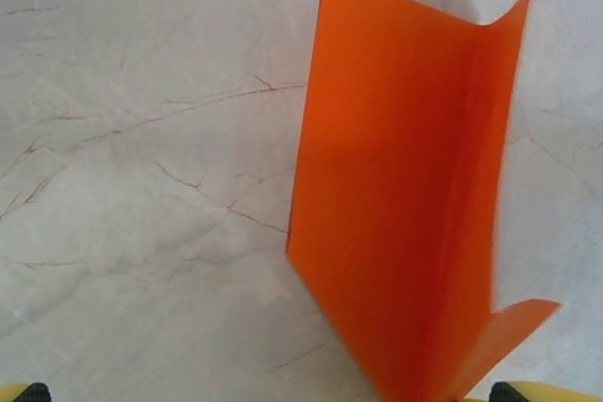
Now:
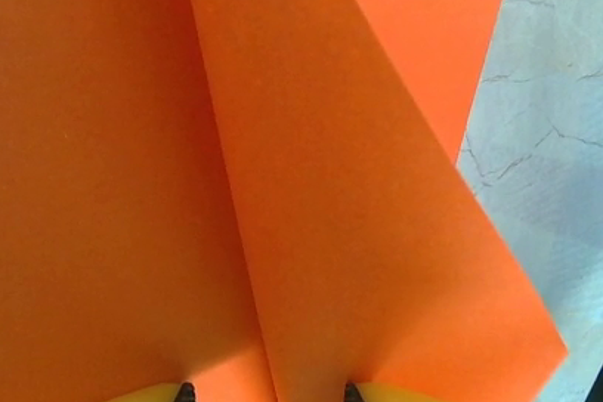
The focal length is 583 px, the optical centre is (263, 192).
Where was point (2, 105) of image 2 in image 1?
[337, 23]
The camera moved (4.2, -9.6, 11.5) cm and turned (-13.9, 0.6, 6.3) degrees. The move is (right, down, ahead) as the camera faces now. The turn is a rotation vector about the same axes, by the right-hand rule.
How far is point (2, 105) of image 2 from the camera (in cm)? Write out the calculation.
Match in image 1: (337, 23)
Lens distortion: small
Corrected for the turn = (337, 23) rotated by (13.9, -0.6, -6.3) degrees = (309, -153)
Shift in x = 309 - 2 = 307 px
Pixels from centre = 309 - 263 = 46 px
Depth = (focal length × move right - pixels from centre × move ahead) / shift = (583 × 4.2 - 46 × 11.5) / 307 = (2448.6 - 529) / 307 = 1919.6 / 307 = 6.3 cm
